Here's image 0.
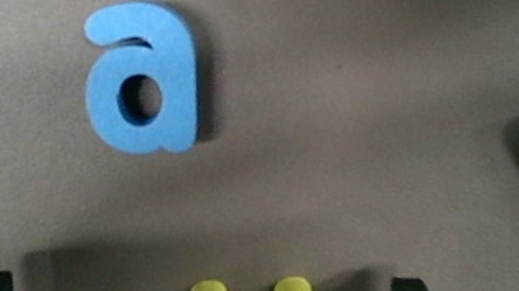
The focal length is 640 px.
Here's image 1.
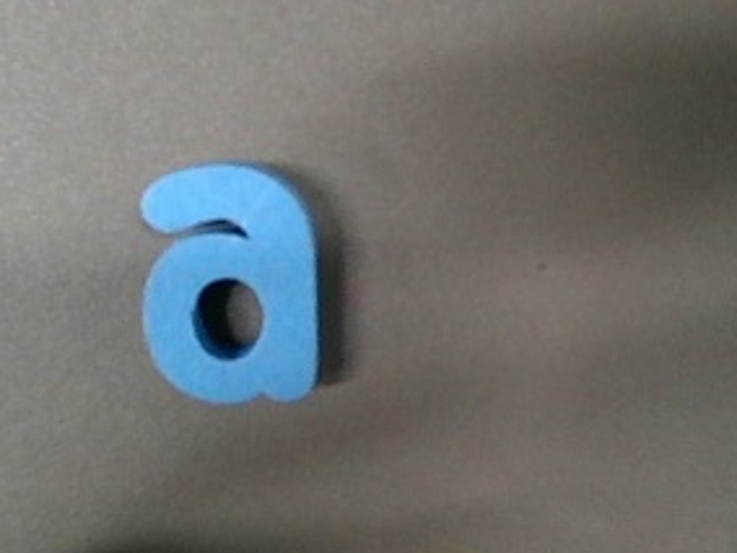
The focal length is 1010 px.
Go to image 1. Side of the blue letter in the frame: left.
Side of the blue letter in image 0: left.
